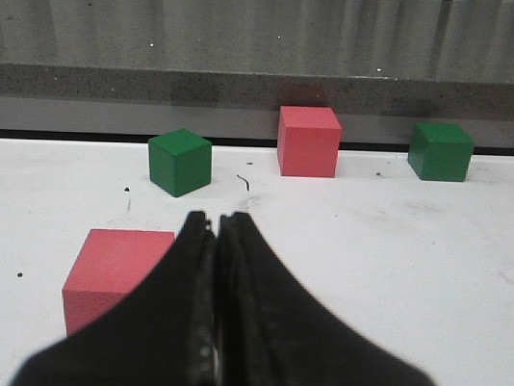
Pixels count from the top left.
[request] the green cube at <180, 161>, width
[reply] Roughly 6.4cm.
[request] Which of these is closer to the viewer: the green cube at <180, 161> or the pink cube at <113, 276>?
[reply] The nearer one is the pink cube.
